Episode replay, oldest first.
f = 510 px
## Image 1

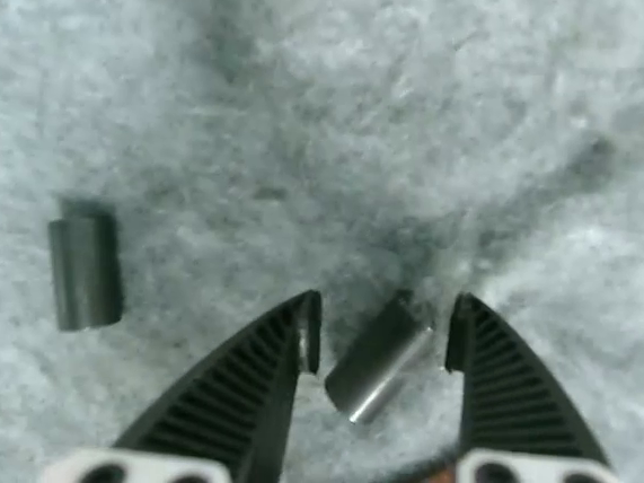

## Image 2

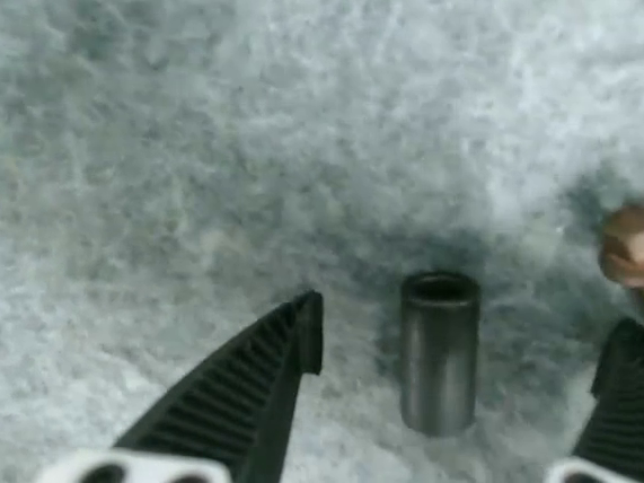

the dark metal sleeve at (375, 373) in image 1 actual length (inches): 1.3
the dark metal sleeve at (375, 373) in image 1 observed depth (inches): 5.1
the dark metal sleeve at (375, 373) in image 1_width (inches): 0.6
